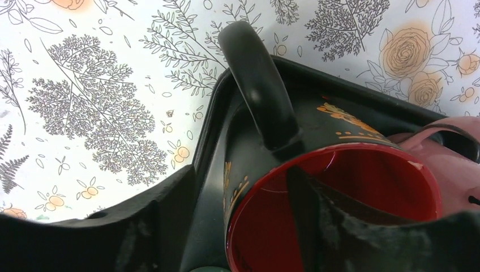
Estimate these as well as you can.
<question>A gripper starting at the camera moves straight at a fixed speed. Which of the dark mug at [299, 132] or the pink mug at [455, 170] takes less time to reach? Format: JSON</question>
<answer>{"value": "the dark mug"}</answer>
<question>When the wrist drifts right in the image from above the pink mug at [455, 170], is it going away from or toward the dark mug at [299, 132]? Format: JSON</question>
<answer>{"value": "away from"}</answer>
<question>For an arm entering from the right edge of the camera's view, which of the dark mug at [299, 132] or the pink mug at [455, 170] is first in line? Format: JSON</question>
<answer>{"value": "the pink mug"}</answer>
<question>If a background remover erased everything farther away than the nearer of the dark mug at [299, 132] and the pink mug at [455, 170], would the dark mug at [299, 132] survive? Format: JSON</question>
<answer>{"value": "yes"}</answer>
